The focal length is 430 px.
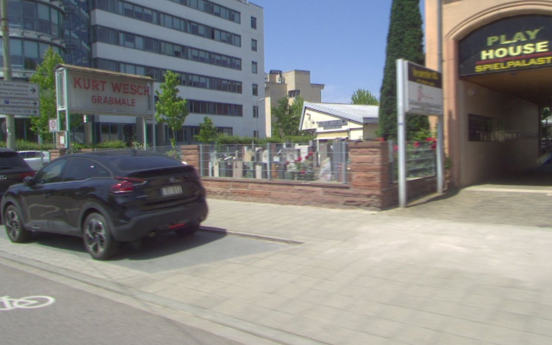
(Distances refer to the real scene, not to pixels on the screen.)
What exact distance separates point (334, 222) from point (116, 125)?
47687mm

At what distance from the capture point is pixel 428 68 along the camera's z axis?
1055cm

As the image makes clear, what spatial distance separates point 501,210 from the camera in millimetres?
7884

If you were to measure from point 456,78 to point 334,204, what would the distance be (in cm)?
451

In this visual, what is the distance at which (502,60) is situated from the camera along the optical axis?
9.63 m

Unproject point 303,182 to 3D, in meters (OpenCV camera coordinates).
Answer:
(0.63, 0.22, 9.50)

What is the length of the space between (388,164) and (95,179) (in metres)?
5.26

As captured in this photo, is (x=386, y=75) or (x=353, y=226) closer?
(x=353, y=226)

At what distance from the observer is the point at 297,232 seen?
723 centimetres

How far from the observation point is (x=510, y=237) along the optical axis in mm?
5962

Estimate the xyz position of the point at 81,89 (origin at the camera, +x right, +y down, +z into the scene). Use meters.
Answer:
(-7.94, -3.29, 18.15)

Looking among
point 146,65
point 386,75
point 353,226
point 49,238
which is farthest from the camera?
point 146,65

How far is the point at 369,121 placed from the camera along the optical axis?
24709 millimetres

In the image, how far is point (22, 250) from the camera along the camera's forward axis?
7.47 metres

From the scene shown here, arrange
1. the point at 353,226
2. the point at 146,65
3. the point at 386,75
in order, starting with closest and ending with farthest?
the point at 353,226
the point at 386,75
the point at 146,65

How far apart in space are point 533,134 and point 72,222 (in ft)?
57.0

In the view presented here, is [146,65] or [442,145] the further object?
[146,65]

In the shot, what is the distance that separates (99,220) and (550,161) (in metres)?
21.6

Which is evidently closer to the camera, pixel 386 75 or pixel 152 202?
pixel 152 202

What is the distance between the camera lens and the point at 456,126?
33.7 ft

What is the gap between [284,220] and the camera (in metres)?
8.27

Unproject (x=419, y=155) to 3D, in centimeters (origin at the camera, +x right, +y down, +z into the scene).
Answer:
(356, -41, 1035)

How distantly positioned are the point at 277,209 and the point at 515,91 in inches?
352
